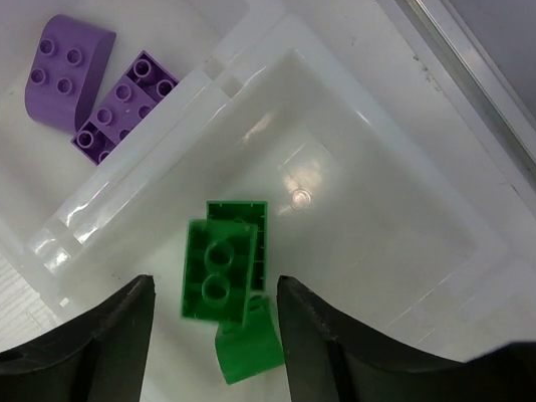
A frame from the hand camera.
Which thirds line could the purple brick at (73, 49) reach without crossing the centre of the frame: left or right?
left

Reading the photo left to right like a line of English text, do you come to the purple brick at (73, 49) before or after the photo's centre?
before

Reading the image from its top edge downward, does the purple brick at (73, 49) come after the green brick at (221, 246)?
no

